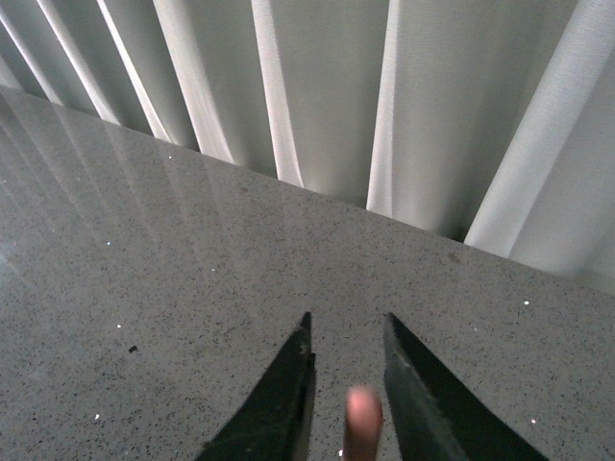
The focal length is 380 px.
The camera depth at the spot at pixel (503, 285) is fifteen inches.
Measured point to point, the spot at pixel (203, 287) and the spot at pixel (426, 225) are ten inches apart.
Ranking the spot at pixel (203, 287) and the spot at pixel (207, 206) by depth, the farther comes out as the spot at pixel (207, 206).
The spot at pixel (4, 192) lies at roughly twenty-two inches from the camera.
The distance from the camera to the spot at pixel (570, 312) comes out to fourteen inches.
